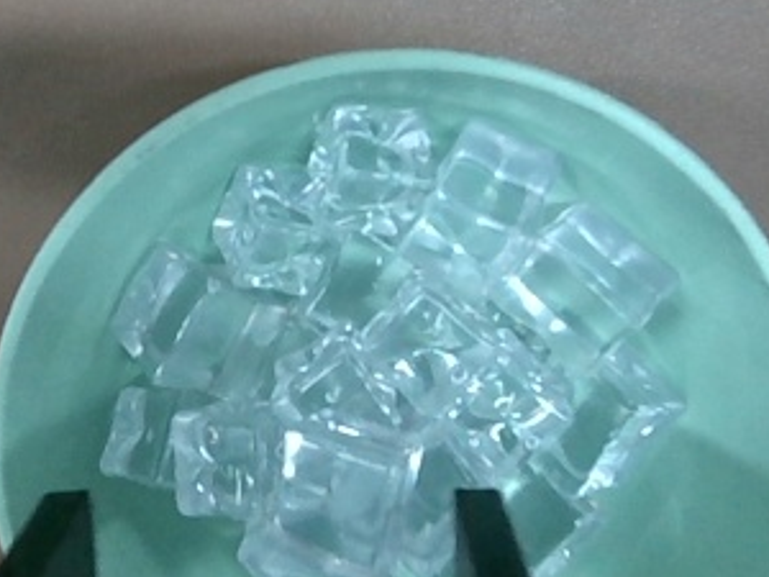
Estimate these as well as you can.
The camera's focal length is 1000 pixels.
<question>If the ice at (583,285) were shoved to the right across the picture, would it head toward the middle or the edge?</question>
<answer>The edge</answer>
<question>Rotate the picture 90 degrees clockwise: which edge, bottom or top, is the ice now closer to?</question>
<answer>Bottom</answer>
